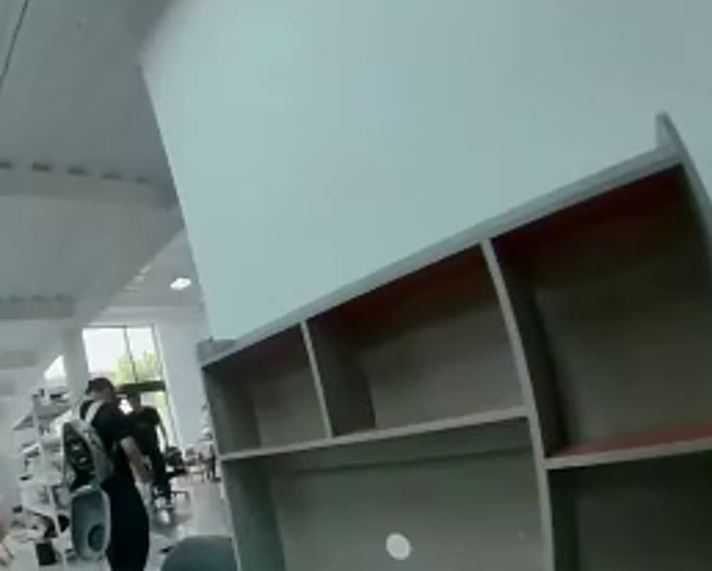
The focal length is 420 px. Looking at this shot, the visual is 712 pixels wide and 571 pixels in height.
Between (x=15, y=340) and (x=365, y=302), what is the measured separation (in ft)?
14.59

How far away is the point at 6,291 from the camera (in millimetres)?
2934

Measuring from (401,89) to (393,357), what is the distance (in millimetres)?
473

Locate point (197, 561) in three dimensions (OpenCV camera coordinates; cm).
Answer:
(-41.8, 81.9, 100.8)

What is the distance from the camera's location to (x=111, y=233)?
9.736 feet

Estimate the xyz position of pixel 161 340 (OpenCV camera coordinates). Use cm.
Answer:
(-189.4, 48.8, 388.4)

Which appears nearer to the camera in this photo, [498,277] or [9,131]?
[498,277]

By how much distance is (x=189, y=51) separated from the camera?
1.18m

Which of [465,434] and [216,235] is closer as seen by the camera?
[465,434]

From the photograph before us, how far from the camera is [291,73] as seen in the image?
95.7 cm

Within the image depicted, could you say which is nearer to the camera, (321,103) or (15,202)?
(321,103)

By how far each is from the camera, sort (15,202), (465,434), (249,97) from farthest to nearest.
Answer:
(15,202), (249,97), (465,434)

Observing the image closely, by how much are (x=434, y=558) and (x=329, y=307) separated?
47.3 cm

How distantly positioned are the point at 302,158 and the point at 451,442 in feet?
2.04

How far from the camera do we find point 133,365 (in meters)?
3.65

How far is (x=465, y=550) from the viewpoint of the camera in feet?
2.14

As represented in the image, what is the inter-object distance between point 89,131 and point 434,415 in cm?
240.3

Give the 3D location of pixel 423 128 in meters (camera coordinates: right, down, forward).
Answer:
(0.123, -0.266, 0.783)

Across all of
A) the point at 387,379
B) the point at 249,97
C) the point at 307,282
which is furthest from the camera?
the point at 249,97

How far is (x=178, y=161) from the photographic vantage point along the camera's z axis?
118.3 cm

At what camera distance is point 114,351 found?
354.5 cm

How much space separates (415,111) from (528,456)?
0.58 meters

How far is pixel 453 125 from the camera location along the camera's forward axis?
2.476 ft
